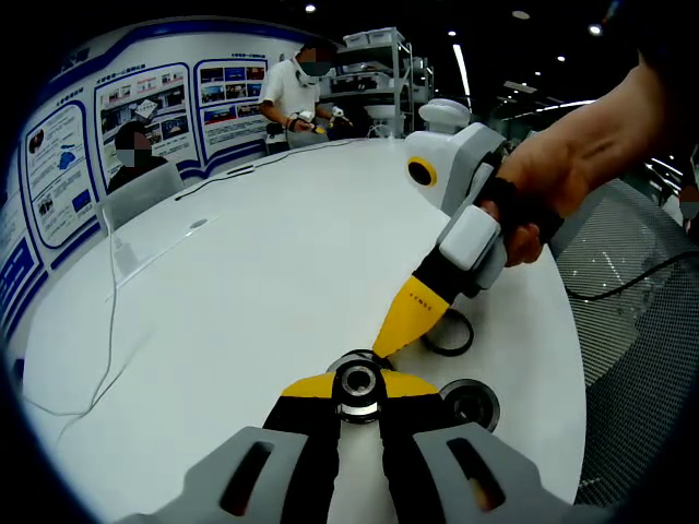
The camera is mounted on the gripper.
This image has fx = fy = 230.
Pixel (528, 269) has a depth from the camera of 21.7cm.
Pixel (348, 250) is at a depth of 26.4cm.
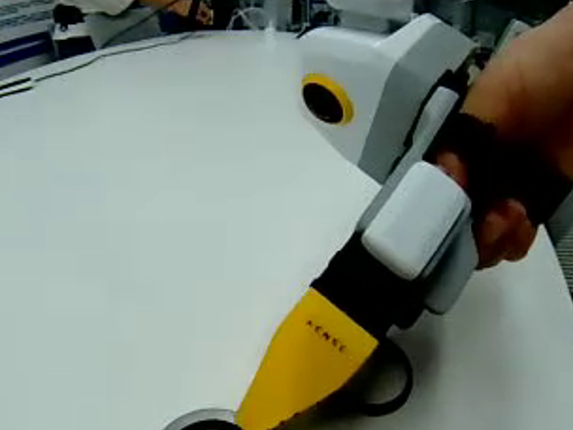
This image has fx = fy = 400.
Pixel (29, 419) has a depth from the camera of 12.3cm.
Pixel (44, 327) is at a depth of 16.9cm.
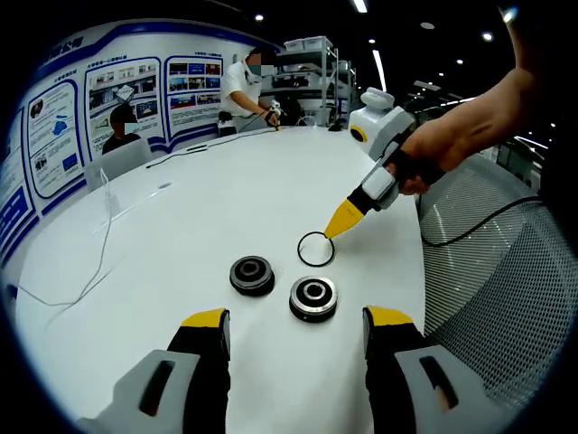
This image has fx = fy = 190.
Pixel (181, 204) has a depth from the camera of 34.0cm.
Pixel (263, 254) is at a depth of 22.4cm.
